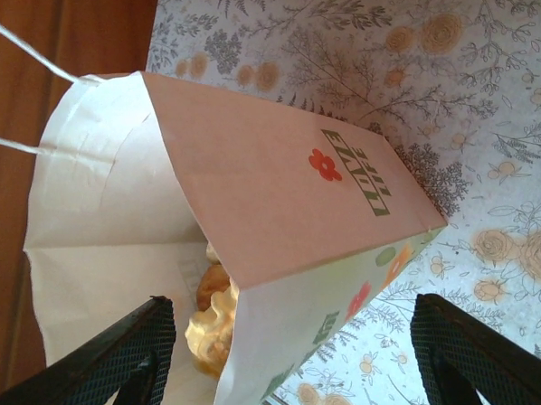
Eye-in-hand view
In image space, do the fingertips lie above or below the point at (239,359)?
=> Above.
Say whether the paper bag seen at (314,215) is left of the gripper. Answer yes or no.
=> No.
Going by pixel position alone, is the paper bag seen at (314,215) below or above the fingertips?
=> Above.
